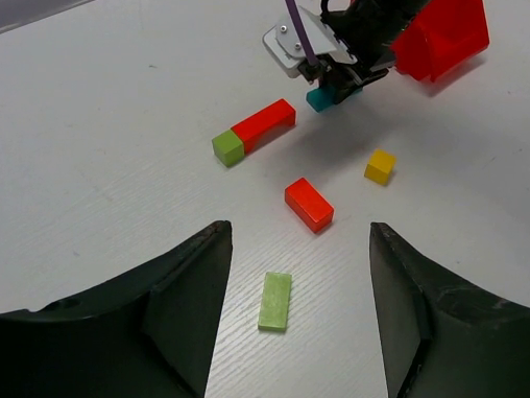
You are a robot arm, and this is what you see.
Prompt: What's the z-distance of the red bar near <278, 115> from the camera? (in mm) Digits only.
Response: 468

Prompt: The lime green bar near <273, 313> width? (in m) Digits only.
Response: 0.023

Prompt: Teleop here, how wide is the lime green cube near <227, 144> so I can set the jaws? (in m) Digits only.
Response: 0.033

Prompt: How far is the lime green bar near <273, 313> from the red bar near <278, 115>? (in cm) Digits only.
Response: 22.0

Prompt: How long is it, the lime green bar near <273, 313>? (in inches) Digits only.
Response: 2.0

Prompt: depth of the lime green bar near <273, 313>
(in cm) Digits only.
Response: 36.3

